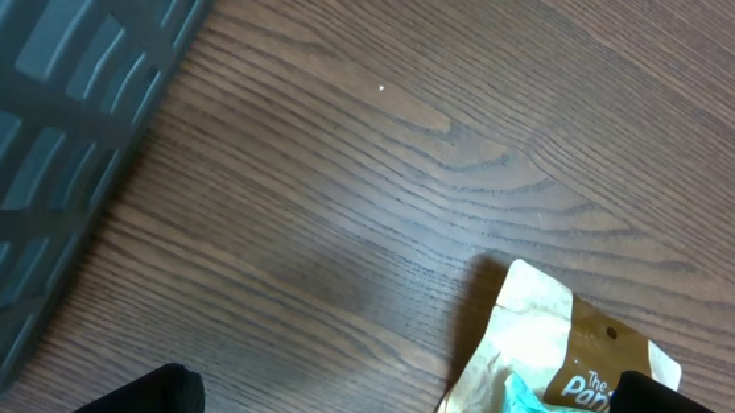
**Question:** in gripper-cam coordinates, is the basket located at column 45, row 119 an up move or a down move? Answer in a sentence.
**Answer:** To face the basket located at column 45, row 119 head-on, the arm should shift in its camera frame up.

**Question:** need to line the fingers up with the snack pouch located at column 558, row 350, which way, left or right? Answer in a sentence.
**Answer:** To bring the tool in line with the snack pouch located at column 558, row 350, nudge it right.

**Question:** Estimate how much forward motion is left before the fingertips draw level with the snack pouch located at column 558, row 350. Round it. Answer in a sentence.
**Answer:** Moving straight along its axis, the tool tip reaches the level of the snack pouch located at column 558, row 350 after 10cm.

**Question:** Tell me if the basket located at column 45, row 119 is further right than the fingers. Answer yes or no.
**Answer:** No.

**Question:** If the hand keeps moving straight where it points, how far until the fingertips are level with the basket located at column 45, row 119? Round it. Answer in a sentence.
**Answer:** Depth-wise, along the approach, the basket located at column 45, row 119 lies in front of the fingers by 5cm.

